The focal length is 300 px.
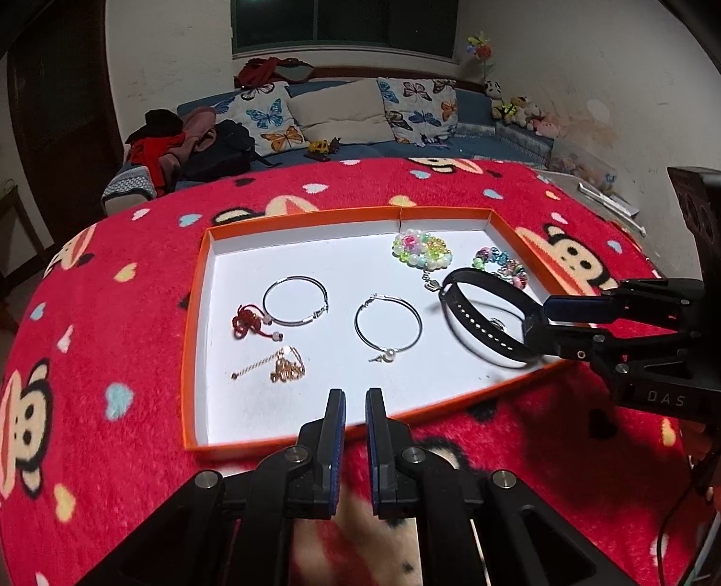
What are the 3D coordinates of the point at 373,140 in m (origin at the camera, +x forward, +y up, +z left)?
(1.565, 0.901, -0.077)

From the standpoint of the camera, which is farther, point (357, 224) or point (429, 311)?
point (357, 224)

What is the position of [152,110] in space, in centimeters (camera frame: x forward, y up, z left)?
(96.2, 93.1, 100.0)

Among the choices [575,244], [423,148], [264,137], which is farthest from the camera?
[423,148]

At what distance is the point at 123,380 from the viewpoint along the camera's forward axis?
0.162 m

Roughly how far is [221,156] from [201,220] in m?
1.068

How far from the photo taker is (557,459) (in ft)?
0.464

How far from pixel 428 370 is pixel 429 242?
0.418 ft

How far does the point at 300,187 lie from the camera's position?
36.6cm

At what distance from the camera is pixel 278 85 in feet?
4.330

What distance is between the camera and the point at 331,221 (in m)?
0.266

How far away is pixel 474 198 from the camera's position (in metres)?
0.377

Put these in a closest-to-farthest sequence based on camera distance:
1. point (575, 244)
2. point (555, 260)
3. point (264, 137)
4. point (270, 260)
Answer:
point (270, 260) → point (555, 260) → point (575, 244) → point (264, 137)

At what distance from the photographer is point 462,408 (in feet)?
0.556

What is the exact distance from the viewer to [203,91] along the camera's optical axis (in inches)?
51.29

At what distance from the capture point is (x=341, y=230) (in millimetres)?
274

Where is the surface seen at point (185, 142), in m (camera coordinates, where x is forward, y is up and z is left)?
(1.071, 0.731, 0.809)

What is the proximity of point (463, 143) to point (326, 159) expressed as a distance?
102.8 centimetres

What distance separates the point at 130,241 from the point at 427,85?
197.7cm

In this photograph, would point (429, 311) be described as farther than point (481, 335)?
Yes

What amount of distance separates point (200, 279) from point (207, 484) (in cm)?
17.4

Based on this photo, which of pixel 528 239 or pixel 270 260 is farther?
pixel 528 239

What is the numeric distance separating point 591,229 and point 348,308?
43.6cm
